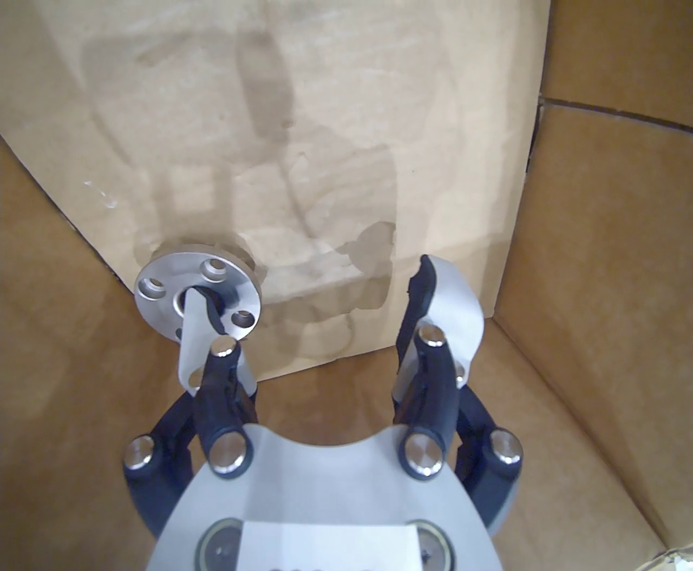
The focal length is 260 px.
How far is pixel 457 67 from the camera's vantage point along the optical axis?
0.111m

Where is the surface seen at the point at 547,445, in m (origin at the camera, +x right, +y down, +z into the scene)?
(0.132, 0.105, 0.146)

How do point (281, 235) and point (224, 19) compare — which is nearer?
point (224, 19)

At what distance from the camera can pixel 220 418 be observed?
6.7 cm

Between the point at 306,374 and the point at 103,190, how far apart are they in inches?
6.76

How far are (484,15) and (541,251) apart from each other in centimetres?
13.0

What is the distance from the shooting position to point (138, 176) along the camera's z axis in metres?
0.112

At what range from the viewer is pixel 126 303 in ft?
0.500

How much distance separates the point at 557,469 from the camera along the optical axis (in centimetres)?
13.5

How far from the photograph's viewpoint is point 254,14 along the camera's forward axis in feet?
0.293

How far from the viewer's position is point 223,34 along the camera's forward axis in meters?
0.091

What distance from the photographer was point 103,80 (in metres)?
0.091

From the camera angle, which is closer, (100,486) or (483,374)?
(100,486)

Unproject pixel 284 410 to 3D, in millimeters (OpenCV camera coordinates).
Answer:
(-37, 98, 186)

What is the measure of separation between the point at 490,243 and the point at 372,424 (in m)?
0.148

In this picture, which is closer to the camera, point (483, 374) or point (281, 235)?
point (281, 235)

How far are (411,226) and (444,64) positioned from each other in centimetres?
7.9
